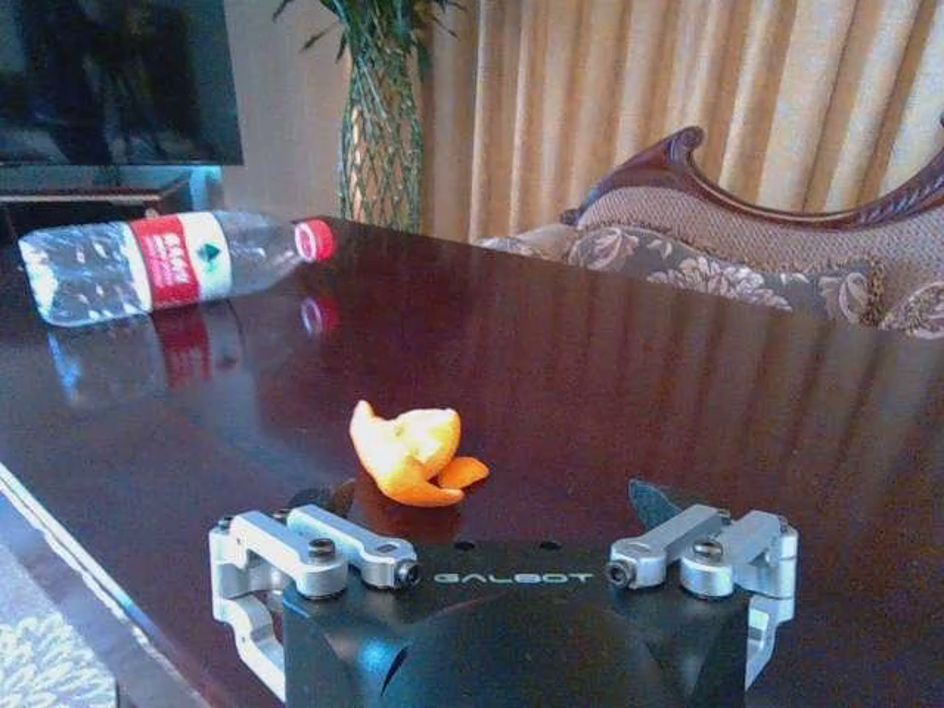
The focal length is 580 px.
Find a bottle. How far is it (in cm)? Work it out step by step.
Location: (120, 269)
Opposite edges: (173, 215), (184, 305)
Apparent size = sqrt((184 - 173)**2 + (305 - 215)**2) = 91 px
Physical size ~ 6.3 cm
Distance = focal length * physical size / apparent size = 580 * 6.3 / 91 = 40.2 cm
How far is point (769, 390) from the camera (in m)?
0.320
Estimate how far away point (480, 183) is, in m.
2.540
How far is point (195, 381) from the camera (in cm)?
32.3
